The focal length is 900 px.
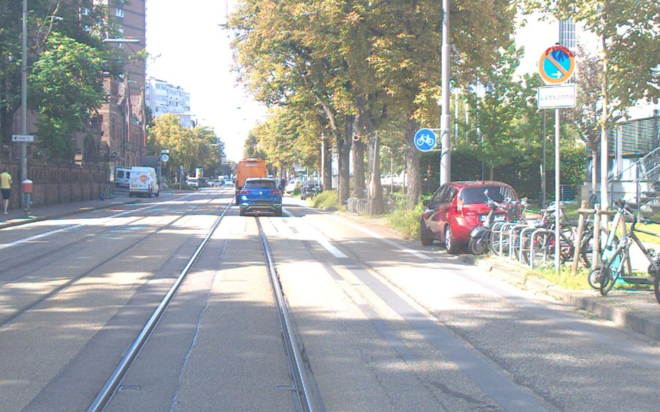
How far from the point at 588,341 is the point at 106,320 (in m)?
5.00

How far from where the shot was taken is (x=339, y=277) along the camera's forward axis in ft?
46.0

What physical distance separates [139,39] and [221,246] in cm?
2341

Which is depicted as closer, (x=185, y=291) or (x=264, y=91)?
(x=185, y=291)

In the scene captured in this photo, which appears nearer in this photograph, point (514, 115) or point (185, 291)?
point (185, 291)

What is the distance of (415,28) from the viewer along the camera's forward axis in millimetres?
26636

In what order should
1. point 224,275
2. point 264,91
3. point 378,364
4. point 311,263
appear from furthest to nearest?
point 264,91, point 311,263, point 224,275, point 378,364

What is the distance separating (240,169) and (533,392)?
156ft

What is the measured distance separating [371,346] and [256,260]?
856 centimetres

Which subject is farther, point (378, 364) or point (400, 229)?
point (400, 229)

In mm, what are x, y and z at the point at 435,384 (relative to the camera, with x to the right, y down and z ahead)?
(770, 1258, 6779)

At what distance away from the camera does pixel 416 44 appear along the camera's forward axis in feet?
87.4

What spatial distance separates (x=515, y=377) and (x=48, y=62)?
141ft

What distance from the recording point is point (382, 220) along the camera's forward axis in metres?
30.5

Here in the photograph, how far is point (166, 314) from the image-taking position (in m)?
10.0

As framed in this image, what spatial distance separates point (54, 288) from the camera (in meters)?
12.3

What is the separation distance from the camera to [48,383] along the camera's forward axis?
6.64 m

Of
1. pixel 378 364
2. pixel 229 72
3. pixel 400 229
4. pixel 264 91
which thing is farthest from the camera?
pixel 229 72

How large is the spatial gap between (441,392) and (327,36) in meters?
29.5

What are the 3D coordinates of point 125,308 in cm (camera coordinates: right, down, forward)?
(-238, 115, 1047)

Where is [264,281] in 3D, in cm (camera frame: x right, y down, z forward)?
(-96, 106, 1333)

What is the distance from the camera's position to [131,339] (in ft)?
27.9

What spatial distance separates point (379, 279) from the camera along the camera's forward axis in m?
14.1
